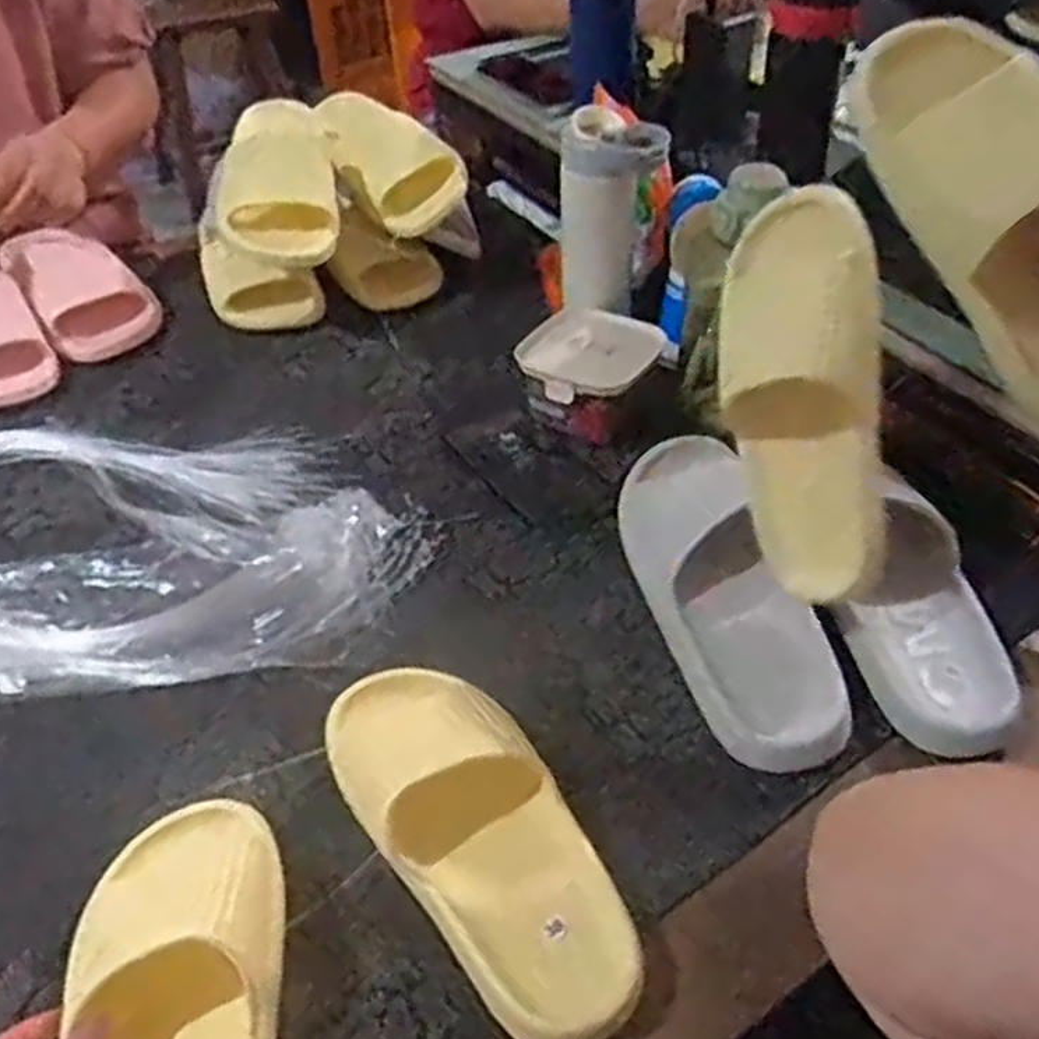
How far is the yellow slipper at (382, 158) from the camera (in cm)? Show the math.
Opposite edges: (326, 98), (448, 220)
Real span across the line of sight ≈ 17.6 cm
Span in pixels = sqrt((448 - 326)^2 + (220 - 98)^2) = 173 px
Focal length ≈ 980 px
Distance from the camera = focal length * real span / span in pixels = 980 * 17.6 / 173 = 99.7 cm
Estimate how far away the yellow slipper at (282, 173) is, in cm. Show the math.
Opposite edges: (276, 99), (276, 265)
Real span across the line of sight ≈ 15.9 cm
Span in pixels = 265 - 99 = 166 px
Distance from the camera = focal length * real span / span in pixels = 980 * 15.9 / 166 = 93.9 cm
